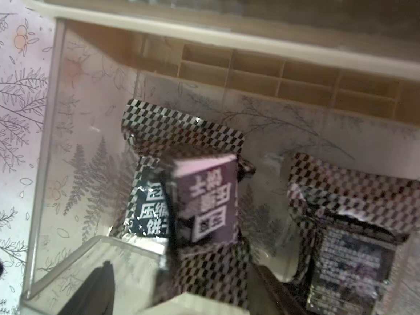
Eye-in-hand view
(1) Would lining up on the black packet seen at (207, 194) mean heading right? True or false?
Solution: true
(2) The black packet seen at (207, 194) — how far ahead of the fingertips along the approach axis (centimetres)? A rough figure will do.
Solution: Around 3 centimetres to go.
